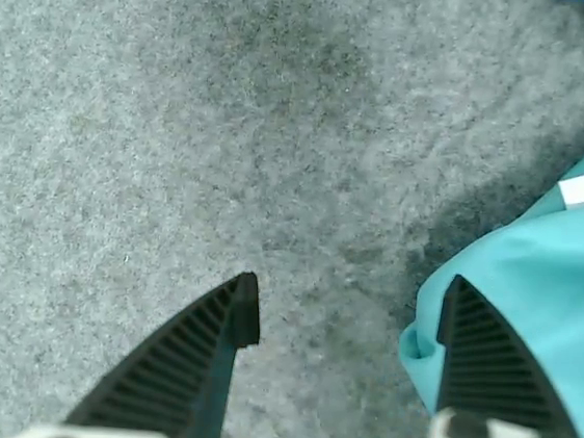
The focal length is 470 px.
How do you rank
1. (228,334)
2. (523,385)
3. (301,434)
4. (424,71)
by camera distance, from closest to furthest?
(523,385) → (228,334) → (424,71) → (301,434)

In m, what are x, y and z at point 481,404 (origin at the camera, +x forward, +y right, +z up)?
(0.086, 0.034, -0.033)

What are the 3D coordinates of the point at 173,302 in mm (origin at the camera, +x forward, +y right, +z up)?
(225, -57, -40)

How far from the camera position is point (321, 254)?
0.708ft

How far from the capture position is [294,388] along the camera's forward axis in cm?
22.5

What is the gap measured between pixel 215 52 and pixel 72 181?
0.091m

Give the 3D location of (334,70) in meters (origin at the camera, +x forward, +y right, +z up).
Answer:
(0.205, 0.018, 0.065)

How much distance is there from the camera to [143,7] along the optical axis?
0.209 meters

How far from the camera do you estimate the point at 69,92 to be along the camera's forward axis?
217 mm

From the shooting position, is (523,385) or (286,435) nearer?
(523,385)

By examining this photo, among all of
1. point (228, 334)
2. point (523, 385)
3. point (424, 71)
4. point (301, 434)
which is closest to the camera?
point (523, 385)

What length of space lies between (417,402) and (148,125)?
0.586 ft

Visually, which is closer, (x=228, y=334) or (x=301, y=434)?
(x=228, y=334)

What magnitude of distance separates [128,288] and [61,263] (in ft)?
0.115

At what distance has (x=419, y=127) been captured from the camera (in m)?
0.205

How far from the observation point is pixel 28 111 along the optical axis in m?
0.220

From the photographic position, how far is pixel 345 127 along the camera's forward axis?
0.208 metres

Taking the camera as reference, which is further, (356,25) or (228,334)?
(356,25)

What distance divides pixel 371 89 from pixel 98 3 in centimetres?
12.9

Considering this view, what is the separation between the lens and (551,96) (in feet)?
0.652

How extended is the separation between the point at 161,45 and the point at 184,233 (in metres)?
0.086

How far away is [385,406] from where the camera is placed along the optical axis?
222mm

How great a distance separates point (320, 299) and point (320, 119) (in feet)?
0.270
